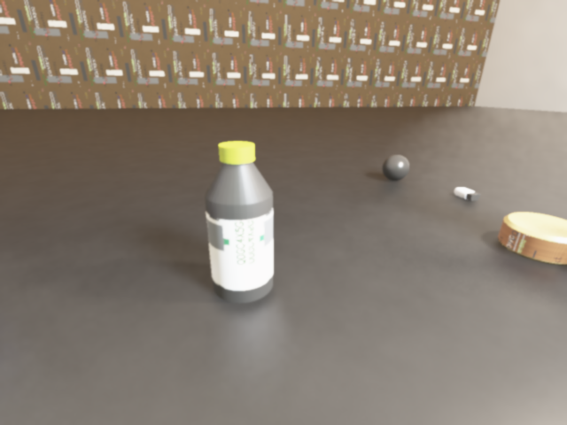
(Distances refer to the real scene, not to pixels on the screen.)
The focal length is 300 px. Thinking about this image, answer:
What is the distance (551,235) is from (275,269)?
0.321 m

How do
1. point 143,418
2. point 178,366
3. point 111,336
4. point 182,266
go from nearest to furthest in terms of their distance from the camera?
point 143,418 → point 178,366 → point 111,336 → point 182,266

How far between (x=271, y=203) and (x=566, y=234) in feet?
1.150

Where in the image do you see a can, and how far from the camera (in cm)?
(535, 237), 34.8 cm

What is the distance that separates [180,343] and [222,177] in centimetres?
13.8

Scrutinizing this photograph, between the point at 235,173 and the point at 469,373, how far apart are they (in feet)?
0.758

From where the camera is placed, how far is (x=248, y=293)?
279 millimetres

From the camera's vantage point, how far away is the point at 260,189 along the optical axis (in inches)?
10.03

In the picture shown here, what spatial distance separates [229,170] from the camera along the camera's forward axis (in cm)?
24.9

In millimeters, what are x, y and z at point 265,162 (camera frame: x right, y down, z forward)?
(-50, -137, 817)

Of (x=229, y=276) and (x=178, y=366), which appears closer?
(x=178, y=366)

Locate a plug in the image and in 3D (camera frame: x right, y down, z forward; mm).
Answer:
(467, 194), at (338, -33, 547)

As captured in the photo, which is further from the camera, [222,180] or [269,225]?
[269,225]

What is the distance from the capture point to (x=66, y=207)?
0.499 m

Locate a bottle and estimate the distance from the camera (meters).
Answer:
(240, 226), 0.251 meters

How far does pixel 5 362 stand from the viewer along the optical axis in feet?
0.719

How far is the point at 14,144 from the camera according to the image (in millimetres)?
1022

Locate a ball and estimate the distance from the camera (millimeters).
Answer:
[395, 167], 632 millimeters

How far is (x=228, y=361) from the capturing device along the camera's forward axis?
0.727 feet

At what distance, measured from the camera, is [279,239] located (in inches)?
15.81

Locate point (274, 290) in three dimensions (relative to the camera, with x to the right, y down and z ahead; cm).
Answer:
(-0.9, 7.9, 30.0)
